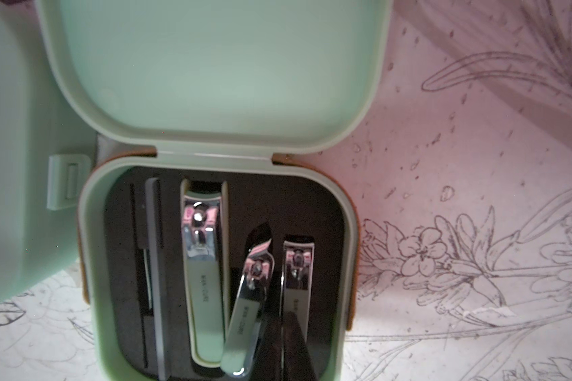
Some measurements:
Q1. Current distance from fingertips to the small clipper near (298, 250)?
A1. 3.2 cm

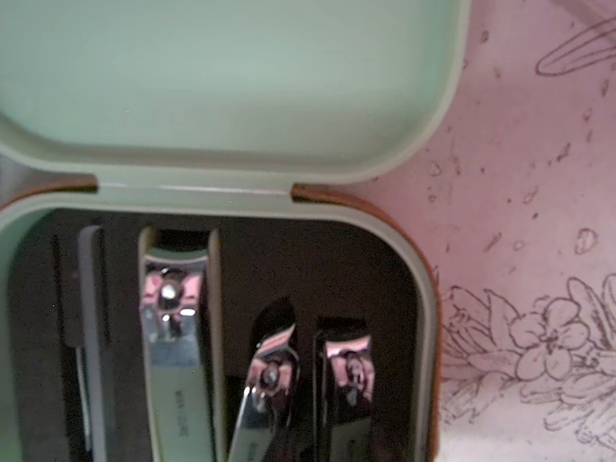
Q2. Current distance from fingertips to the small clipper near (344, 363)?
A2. 2.1 cm

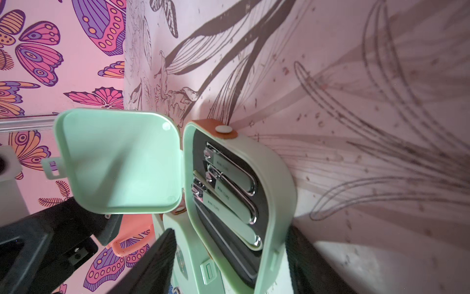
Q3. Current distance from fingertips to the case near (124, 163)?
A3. 12.6 cm

